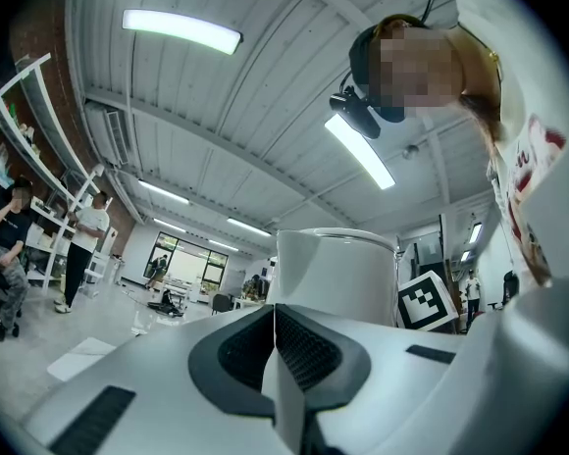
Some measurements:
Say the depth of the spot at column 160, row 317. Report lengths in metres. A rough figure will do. 2.3
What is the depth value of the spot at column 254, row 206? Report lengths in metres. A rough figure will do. 3.4
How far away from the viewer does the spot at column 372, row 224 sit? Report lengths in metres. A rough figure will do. 3.2
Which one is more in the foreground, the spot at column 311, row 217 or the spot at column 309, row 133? spot at column 309, row 133
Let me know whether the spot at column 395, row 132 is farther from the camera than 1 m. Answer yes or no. yes
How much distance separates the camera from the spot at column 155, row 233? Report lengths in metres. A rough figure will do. 4.6
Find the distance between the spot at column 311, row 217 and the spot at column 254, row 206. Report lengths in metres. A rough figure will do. 1.4
